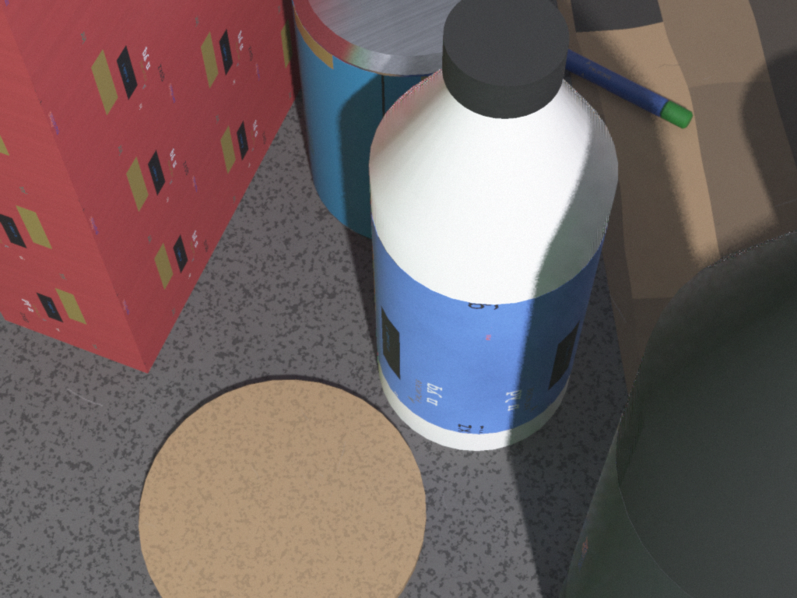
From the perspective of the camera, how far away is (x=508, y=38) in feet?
1.063

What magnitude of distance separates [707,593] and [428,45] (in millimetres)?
195

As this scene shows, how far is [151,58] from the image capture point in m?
0.394

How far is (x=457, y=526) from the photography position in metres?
0.455

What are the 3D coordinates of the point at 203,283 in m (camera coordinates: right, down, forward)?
(-0.071, -0.006, 0.499)

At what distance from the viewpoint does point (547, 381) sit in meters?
0.434

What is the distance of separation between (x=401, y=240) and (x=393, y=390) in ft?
0.347

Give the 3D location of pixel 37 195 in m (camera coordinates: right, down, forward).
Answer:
(-0.102, -0.029, 0.388)

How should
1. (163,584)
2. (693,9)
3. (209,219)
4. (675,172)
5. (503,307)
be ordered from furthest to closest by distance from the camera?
(693,9) → (675,172) → (209,219) → (163,584) → (503,307)

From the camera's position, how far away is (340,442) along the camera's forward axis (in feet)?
1.525

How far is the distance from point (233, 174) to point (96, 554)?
143mm

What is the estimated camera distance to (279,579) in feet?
1.452

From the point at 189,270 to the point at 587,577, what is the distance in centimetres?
19.7

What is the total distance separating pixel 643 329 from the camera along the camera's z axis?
1.603 feet

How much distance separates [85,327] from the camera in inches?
18.33

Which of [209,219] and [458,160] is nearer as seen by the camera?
[458,160]

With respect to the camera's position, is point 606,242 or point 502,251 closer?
point 502,251
